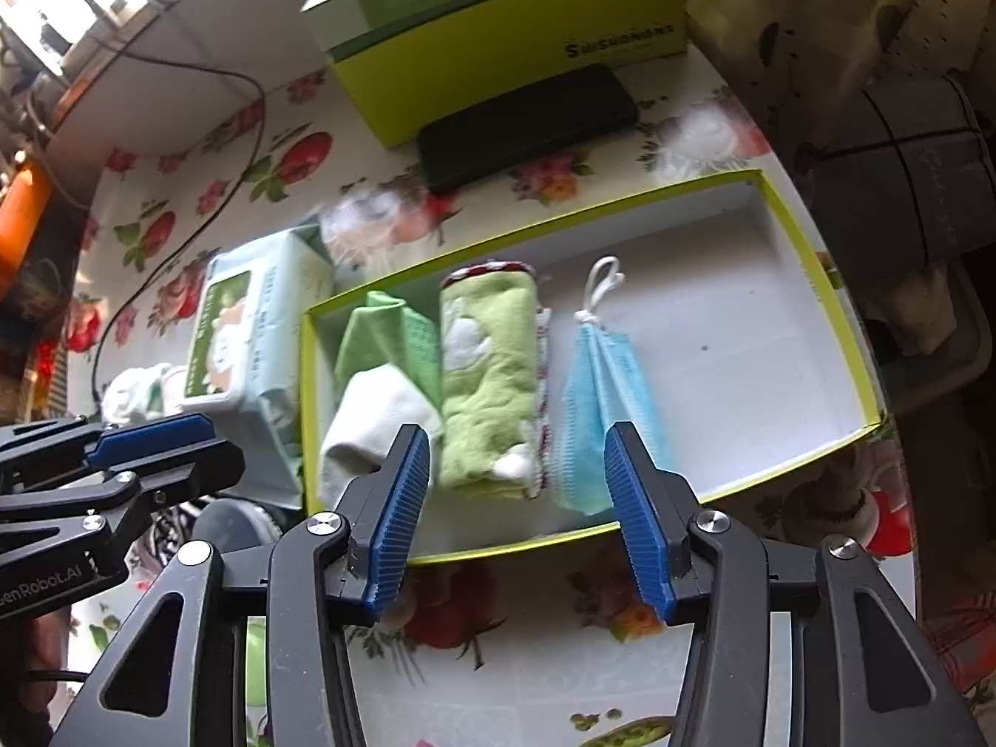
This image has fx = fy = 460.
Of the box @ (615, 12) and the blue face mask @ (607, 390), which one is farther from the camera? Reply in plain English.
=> For the blue face mask @ (607, 390) versus the box @ (615, 12), the deeper object is the box.
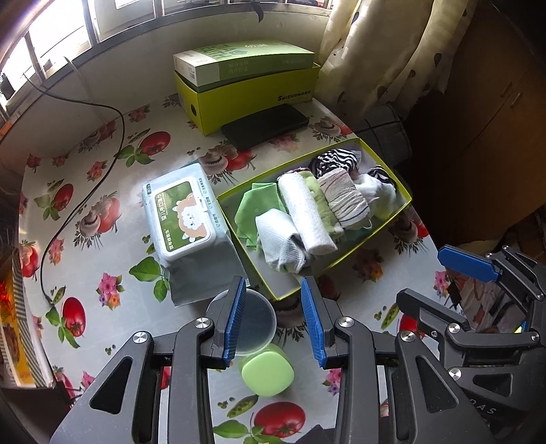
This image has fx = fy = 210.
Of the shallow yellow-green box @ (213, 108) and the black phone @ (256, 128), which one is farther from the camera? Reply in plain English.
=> For the black phone @ (256, 128) versus the shallow yellow-green box @ (213, 108), the deeper object is the black phone.
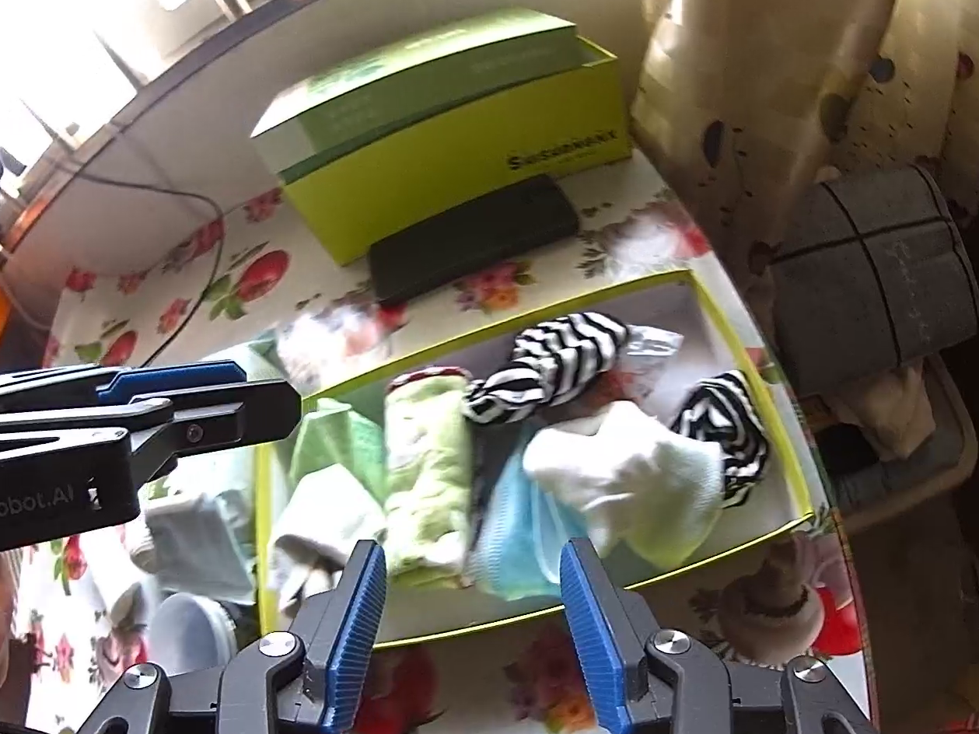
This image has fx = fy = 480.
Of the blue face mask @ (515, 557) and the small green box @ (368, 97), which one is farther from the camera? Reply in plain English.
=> For the small green box @ (368, 97) versus the blue face mask @ (515, 557), the deeper object is the small green box.
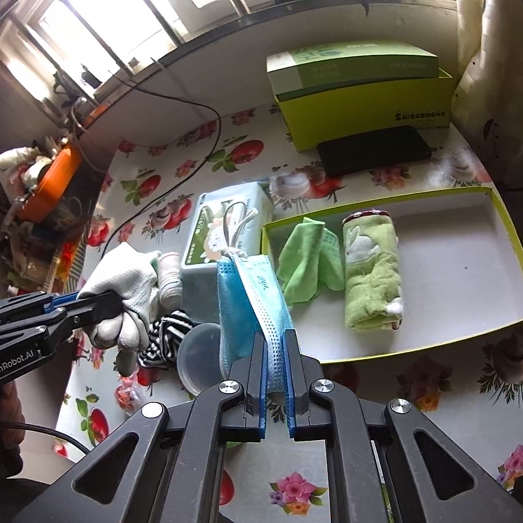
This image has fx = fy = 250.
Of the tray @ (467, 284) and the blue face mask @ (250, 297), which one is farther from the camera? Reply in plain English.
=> For the blue face mask @ (250, 297) versus the tray @ (467, 284), the deeper object is the tray.
